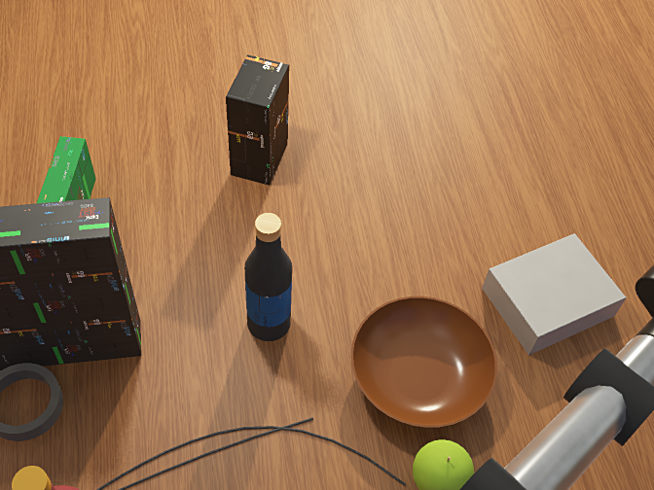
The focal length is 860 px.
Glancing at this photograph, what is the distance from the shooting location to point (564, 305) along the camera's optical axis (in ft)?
3.85

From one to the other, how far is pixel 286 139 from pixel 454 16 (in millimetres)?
444

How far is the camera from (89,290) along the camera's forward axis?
3.301ft

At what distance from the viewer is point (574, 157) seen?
4.586ft

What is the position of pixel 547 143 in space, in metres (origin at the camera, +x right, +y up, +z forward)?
(0.358, 0.165, 1.412)

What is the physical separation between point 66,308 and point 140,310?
0.17 metres

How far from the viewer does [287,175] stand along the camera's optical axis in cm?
134.6

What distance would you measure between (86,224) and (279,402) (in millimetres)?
358

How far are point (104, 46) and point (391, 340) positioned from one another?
740mm

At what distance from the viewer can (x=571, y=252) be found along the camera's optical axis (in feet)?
4.02

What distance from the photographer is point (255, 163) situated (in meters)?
1.30

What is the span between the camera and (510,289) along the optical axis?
118.4 cm

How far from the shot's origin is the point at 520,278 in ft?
3.92

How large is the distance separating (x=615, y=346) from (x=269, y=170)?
1.826 ft

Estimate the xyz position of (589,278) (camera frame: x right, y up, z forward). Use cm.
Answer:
(36.2, -4.6, 120.1)

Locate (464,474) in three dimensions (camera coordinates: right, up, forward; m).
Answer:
(0.162, -0.271, 1.020)

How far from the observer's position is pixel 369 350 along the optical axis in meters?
1.16

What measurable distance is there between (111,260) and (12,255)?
0.10m
